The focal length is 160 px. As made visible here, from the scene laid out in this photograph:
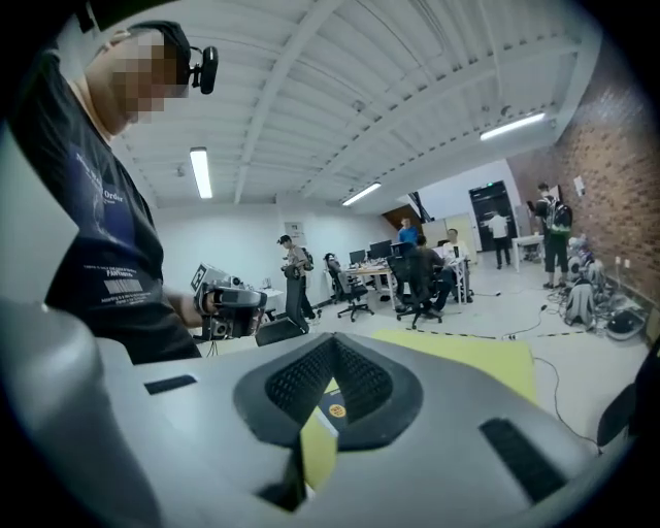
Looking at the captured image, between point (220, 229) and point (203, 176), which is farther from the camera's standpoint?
point (220, 229)

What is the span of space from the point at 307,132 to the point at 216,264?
9.158ft

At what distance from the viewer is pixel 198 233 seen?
97.63 inches

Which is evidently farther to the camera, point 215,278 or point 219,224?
point 219,224

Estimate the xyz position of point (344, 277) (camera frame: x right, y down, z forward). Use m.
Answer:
(0.230, 0.327, 2.646)

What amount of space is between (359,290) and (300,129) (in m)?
2.603

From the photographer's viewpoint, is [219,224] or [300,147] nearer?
[300,147]

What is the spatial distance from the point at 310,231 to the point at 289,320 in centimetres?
250.9

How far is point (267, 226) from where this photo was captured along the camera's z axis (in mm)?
3300

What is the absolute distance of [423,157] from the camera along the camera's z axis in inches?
104.96

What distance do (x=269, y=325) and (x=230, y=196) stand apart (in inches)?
112.23

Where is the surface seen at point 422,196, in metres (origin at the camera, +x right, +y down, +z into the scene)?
(4.379, -3.012, 6.634)

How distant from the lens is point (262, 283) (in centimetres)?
310.1

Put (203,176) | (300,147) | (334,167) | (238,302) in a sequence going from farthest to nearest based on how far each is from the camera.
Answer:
1. (334,167)
2. (300,147)
3. (203,176)
4. (238,302)

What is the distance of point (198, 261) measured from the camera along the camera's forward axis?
2437 millimetres

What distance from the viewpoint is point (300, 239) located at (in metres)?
3.646

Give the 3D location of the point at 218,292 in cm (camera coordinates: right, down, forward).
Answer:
(-20.3, 6.0, 24.1)

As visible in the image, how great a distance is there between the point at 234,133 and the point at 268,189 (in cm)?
171.6

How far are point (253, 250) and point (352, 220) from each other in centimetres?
305.4

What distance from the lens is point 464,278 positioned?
1.934 metres

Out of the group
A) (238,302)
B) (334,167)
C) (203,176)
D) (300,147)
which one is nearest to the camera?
(238,302)

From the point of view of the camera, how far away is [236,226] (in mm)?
2924

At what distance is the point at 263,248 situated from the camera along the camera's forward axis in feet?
10.470
